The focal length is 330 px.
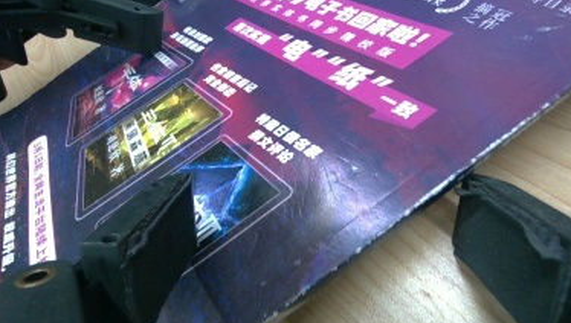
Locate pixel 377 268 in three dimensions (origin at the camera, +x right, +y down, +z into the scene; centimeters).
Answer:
(3.1, 3.6, 10.8)

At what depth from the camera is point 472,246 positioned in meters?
0.079

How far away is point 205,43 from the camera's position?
165 millimetres

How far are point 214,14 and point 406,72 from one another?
0.119m

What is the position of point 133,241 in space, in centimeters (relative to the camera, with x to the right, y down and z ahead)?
(-3.0, 1.6, 6.6)

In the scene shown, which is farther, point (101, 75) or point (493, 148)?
point (101, 75)

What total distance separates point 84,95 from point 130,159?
0.069 meters

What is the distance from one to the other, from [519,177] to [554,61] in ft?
0.128

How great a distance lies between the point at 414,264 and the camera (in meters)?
0.105

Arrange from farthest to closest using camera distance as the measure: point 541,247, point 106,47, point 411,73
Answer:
point 106,47 > point 411,73 > point 541,247

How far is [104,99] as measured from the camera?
168 millimetres

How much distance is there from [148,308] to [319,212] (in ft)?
0.144

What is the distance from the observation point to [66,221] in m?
0.115

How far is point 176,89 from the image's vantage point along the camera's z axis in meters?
0.152

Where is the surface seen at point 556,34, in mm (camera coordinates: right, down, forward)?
(78, -36, 92)

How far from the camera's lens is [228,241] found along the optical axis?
0.089m

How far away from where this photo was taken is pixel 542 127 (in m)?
0.115

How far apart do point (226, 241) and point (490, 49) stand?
0.309ft

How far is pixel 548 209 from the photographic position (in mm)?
66

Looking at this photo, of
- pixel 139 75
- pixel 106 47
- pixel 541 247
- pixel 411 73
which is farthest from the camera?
pixel 106 47

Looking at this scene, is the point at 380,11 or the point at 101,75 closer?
the point at 380,11

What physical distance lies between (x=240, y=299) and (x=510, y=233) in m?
0.062

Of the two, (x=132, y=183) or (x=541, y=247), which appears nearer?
(x=541, y=247)
